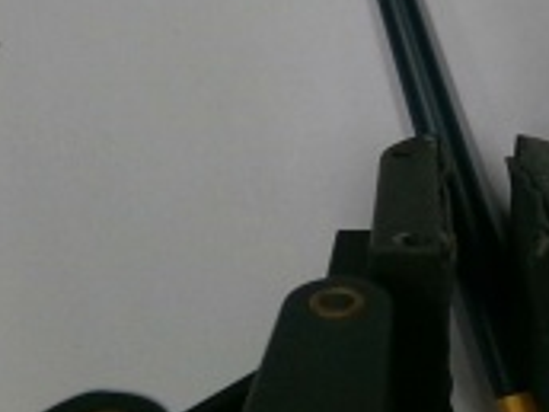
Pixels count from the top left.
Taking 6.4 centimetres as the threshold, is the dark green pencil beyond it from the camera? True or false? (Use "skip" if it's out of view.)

True

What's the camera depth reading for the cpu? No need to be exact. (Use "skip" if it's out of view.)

skip

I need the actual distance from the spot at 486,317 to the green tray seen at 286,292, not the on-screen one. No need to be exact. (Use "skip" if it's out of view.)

skip

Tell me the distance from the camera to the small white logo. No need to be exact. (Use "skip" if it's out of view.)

skip

